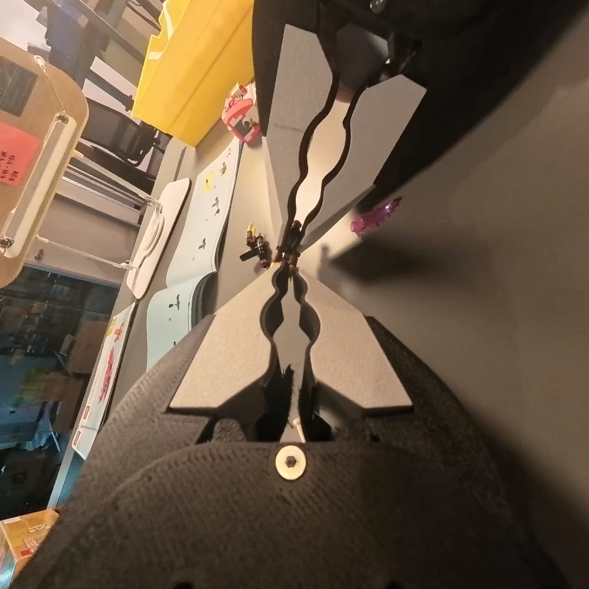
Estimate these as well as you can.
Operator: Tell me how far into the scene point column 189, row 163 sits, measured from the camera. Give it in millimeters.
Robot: about 460mm
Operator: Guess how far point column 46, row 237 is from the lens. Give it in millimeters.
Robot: about 3037mm
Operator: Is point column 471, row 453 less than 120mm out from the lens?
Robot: yep
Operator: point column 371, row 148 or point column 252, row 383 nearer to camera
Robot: point column 252, row 383
